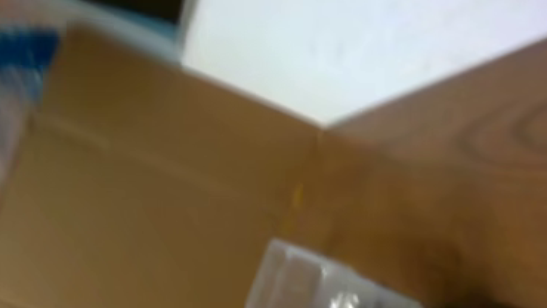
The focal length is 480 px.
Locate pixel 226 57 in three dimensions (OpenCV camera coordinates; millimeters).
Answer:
(-91, -182, 917)

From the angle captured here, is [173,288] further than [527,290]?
Yes

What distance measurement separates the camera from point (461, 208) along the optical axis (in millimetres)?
543

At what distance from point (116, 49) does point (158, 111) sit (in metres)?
0.158

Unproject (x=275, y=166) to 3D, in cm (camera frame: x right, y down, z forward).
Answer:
(0.1, 2.8, 106.8)

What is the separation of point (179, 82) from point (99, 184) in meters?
0.275

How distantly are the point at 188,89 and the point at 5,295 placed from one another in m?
0.571

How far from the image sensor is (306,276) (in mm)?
786

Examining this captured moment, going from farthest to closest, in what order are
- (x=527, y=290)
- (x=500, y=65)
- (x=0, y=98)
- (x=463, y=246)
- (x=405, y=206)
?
(x=0, y=98) > (x=405, y=206) > (x=500, y=65) > (x=463, y=246) > (x=527, y=290)

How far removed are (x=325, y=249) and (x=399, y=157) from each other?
0.212m

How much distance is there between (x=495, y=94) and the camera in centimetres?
57.4

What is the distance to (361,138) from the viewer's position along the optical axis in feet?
2.904

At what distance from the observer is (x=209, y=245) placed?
3.292 feet

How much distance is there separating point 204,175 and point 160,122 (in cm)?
14.7

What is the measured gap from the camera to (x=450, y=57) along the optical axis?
0.639m

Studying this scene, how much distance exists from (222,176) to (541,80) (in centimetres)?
64.5

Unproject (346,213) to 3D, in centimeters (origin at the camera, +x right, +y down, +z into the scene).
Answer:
(11.7, 9.9, 80.9)

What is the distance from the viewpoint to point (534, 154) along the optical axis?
1.577ft

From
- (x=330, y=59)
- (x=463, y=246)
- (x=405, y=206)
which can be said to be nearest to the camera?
(x=463, y=246)

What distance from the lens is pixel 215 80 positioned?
1.044m

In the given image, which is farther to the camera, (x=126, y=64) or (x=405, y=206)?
(x=126, y=64)

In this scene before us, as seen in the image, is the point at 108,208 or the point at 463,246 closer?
the point at 463,246

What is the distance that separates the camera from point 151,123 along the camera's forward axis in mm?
995
